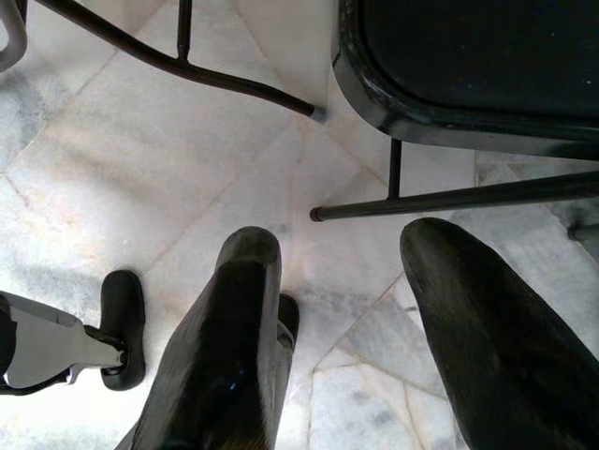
Tell me the distance between the camera and the tiled floor located at [140, 177]. Give it in metres. Just the number. -> 0.663
Say how much deeper the point at [360, 163] sits than the point at [483, 334]. Give it in metres. Just the number. -> 0.588
Which is at less depth: the point at [404, 386] or the point at [339, 25]? -> point at [339, 25]
The point at [339, 25] is how far from the tiled floor located at [140, 177], in metres? Just the number. -> 0.534
Say the depth of the point at [64, 149]. Give it in metres. Just the number. -> 0.672
Report the depth value at the point at [339, 253]. Give it in metres. Just the number. -> 0.648
Between the point at [64, 149] and the point at [360, 163], how far is it, in metres? Just the number. -> 0.524
Range to the point at [96, 177], in metres? Just the number. -> 0.666
